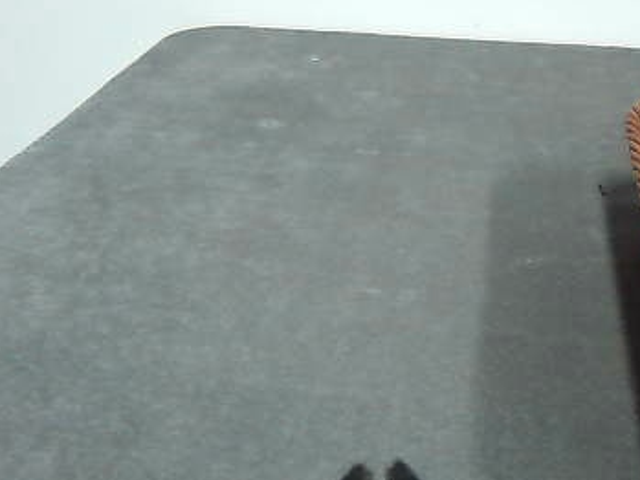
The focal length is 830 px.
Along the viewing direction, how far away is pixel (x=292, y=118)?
About 56.5 centimetres.
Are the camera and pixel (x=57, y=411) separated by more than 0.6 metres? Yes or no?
no
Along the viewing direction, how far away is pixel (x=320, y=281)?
The depth is 38.2 centimetres.
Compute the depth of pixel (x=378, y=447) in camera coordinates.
Around 28.8 centimetres.
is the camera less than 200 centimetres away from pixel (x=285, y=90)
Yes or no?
yes
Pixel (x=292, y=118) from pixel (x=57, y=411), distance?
The distance is about 30.4 centimetres.
